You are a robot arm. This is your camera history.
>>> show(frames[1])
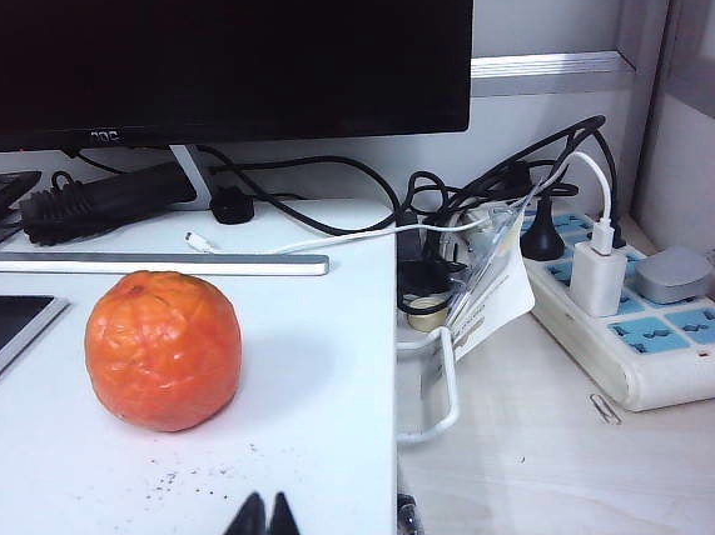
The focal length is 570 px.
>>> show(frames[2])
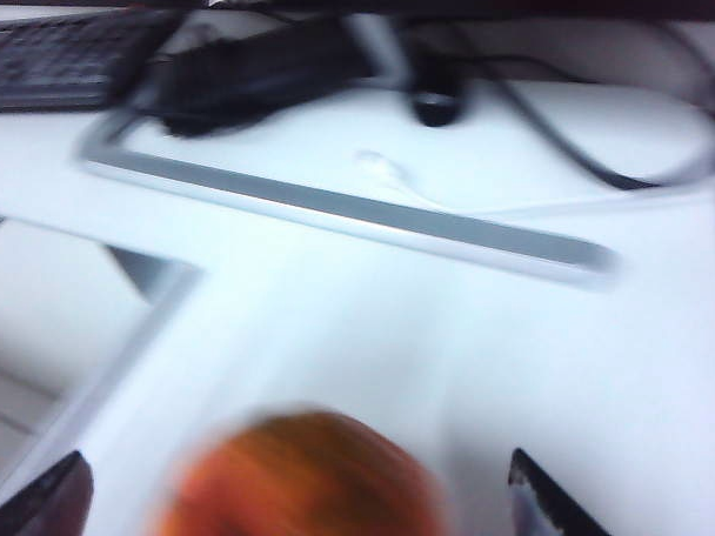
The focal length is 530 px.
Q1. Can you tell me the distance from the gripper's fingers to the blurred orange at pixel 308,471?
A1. 1.7 centimeters

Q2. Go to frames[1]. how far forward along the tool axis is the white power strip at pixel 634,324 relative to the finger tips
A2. 24.0 centimeters

